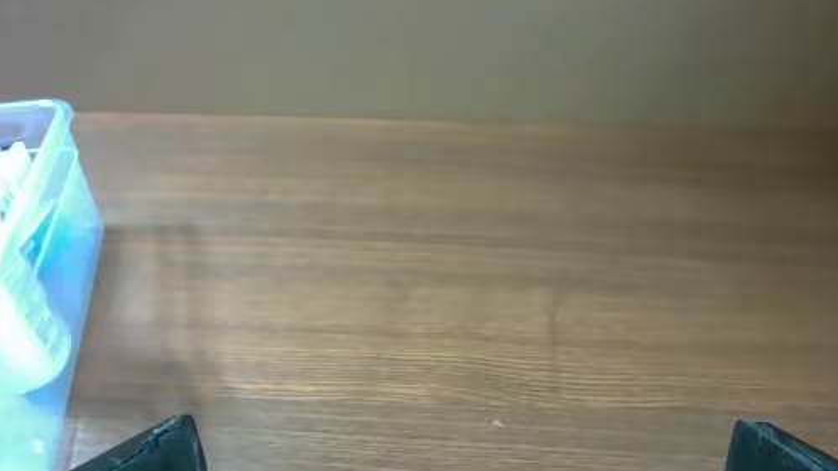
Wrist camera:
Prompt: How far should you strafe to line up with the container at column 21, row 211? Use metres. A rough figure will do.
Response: 0.23 metres left

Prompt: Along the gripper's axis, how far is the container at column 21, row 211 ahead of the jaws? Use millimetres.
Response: 175 millimetres

